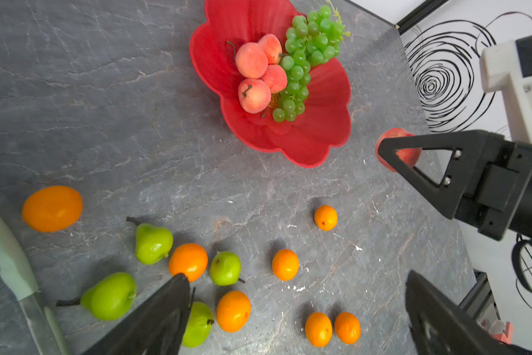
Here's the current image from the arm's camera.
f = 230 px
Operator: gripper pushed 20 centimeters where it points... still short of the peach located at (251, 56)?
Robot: Yep
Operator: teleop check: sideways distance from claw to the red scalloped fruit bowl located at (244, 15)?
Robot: Best guess: 7.6 centimeters left.
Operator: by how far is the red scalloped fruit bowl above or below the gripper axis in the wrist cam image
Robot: 9.8 centimeters up in the tool frame.
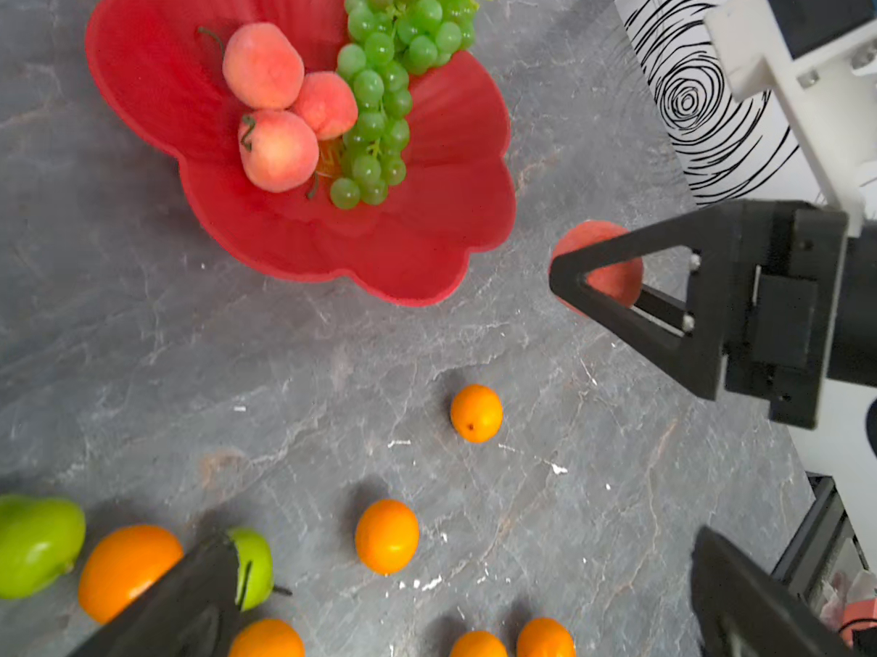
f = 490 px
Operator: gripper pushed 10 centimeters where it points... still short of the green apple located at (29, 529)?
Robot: Nope
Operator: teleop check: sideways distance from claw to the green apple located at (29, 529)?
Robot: Best guess: 15.1 centimeters left.
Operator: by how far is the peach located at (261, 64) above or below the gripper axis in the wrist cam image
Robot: 6.4 centimeters up in the tool frame.
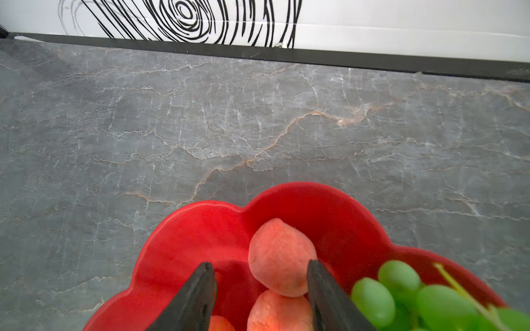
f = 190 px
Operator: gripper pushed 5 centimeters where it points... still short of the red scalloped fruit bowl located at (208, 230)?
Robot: Nope
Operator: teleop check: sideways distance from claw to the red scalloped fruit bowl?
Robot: Best guess: 3.8 centimeters left.
